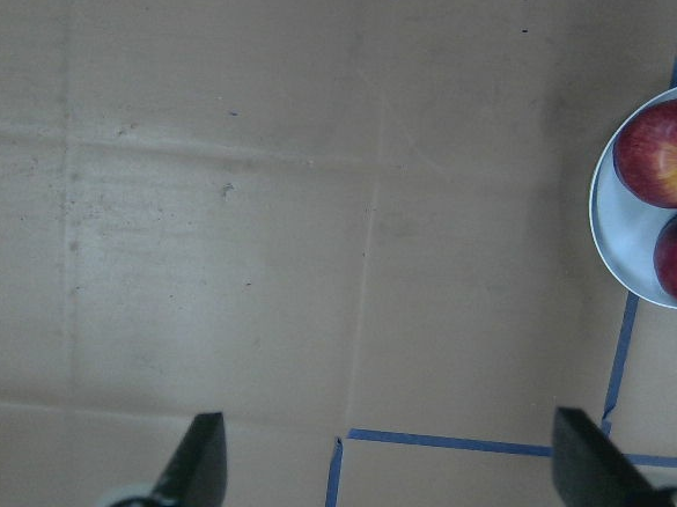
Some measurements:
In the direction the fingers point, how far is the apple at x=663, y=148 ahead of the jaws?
0.225 meters.
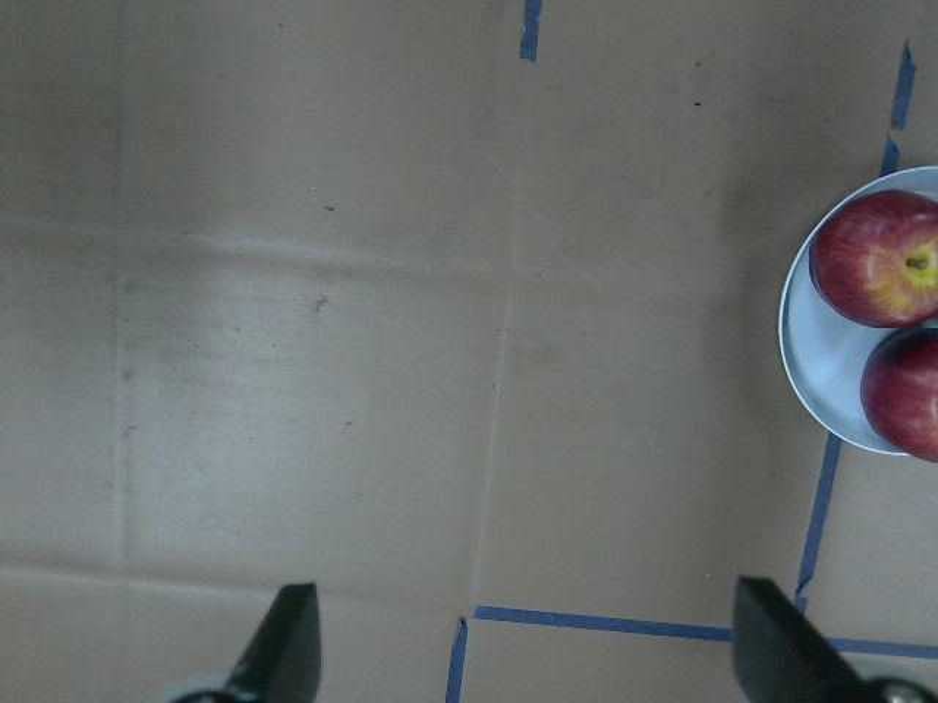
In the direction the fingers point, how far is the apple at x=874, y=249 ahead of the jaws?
0.227 meters.
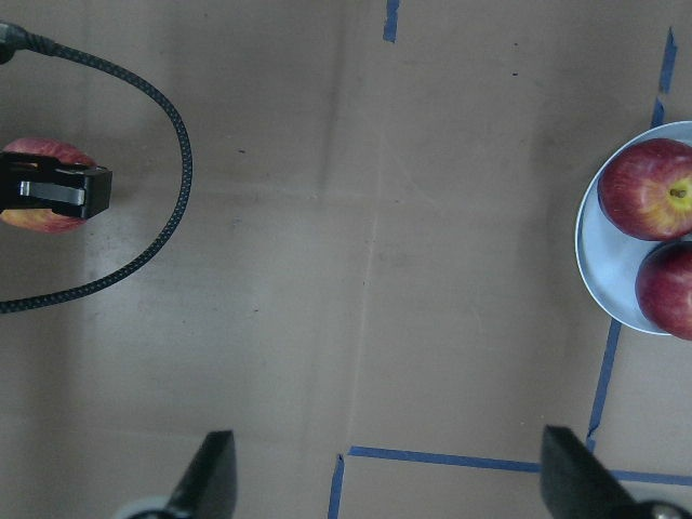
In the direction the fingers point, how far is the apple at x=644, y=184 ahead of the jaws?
0.224 meters.
